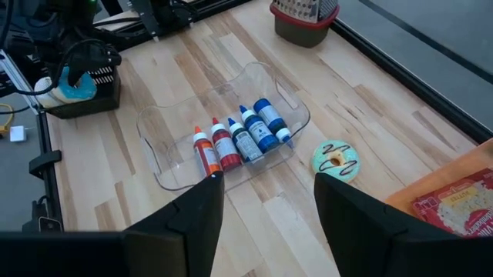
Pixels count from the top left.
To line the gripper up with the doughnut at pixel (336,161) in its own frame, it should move 14.6cm to the right and 13.7cm down.
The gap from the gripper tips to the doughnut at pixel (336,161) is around 36.4cm.
